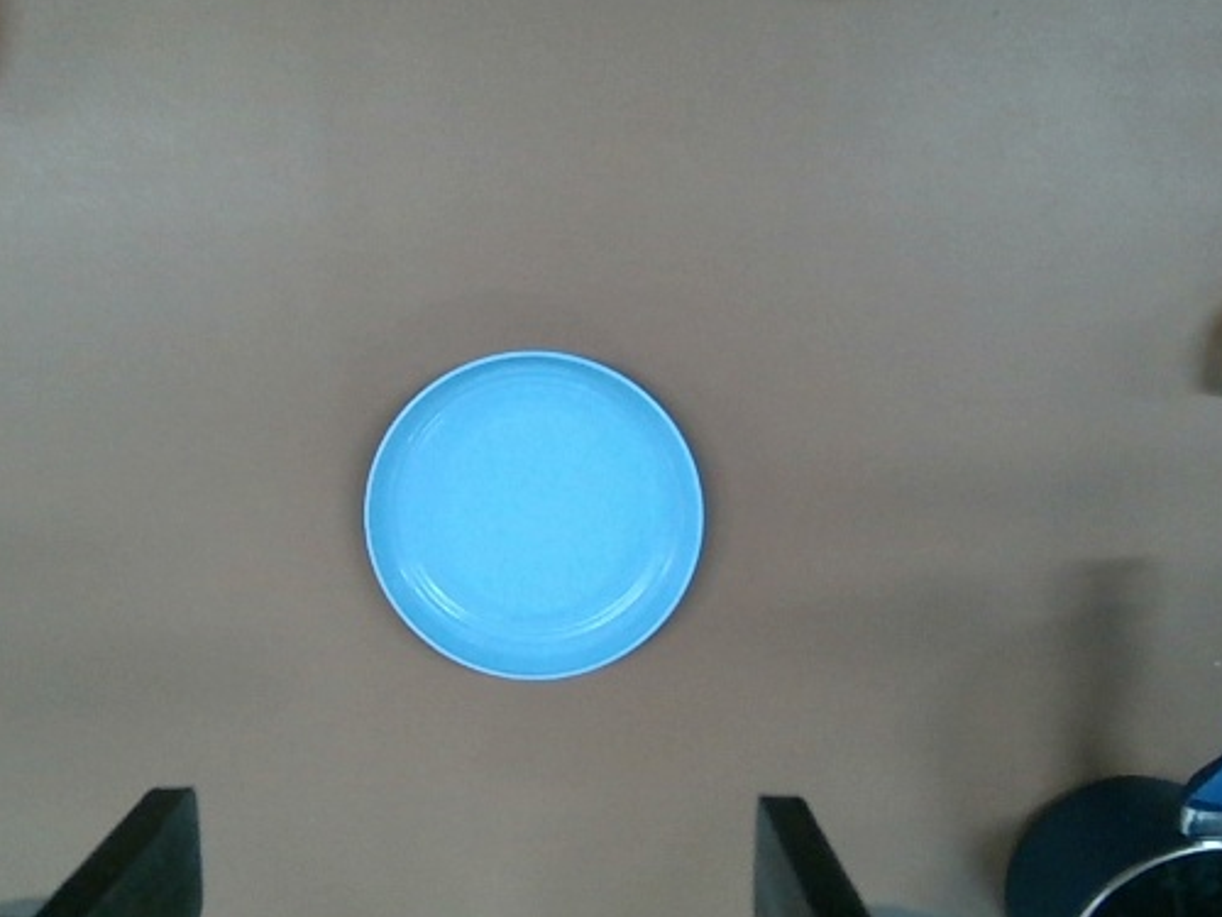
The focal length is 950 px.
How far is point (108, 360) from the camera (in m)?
0.567
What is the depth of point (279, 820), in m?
0.627
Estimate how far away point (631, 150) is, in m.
0.538
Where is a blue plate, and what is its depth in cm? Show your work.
Pixel: (531, 514)
Edges: (362, 517), (705, 517)
Size in the image = 705 - 362 = 343 px
Physical size: about 20.3 cm
Depth = focal length * physical size / size in the image = 950 * 20.3 / 343 = 56.2 cm
